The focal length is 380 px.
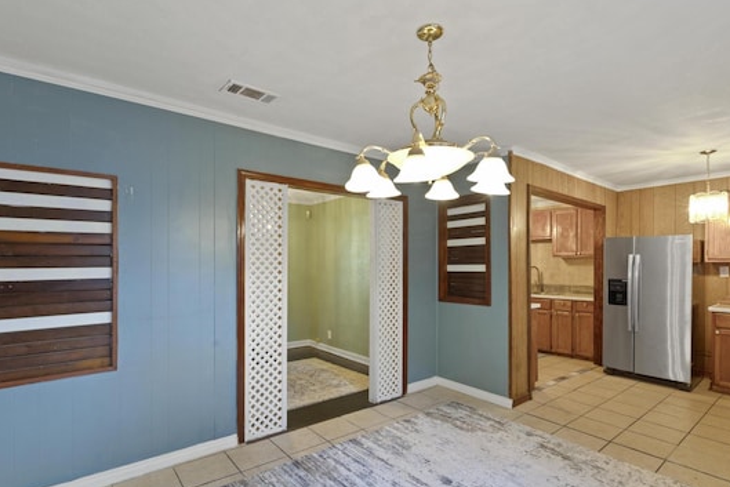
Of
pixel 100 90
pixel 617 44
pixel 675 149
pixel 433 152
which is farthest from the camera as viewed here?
pixel 675 149

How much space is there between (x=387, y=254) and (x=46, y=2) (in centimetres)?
321

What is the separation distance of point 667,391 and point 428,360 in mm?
2750

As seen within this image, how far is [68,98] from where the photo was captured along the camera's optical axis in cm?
249

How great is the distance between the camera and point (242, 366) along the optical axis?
10.1ft

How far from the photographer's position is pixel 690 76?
241 cm

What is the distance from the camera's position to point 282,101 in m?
2.84

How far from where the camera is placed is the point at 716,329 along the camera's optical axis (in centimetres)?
430

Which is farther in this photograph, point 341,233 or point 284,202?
point 341,233

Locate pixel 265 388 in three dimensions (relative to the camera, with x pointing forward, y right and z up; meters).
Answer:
(3.22, -0.84, -1.23)

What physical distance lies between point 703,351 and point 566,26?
17.0 ft

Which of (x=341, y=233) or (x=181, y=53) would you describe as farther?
(x=341, y=233)

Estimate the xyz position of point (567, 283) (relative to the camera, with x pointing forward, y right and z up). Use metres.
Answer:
(6.55, 3.49, -0.70)

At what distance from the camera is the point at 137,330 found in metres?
2.66

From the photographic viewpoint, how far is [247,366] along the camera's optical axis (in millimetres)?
3125

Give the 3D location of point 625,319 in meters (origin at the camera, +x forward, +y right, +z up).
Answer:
(4.84, 3.34, -0.98)

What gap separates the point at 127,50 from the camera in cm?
219

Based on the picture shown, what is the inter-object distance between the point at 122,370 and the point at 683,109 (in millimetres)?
4472

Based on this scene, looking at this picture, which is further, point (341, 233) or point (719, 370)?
point (341, 233)

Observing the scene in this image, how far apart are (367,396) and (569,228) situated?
4189 millimetres

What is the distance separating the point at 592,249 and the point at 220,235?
534cm

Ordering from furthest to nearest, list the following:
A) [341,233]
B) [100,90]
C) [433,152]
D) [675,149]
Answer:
[341,233] > [675,149] > [100,90] > [433,152]

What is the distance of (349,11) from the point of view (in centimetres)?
183
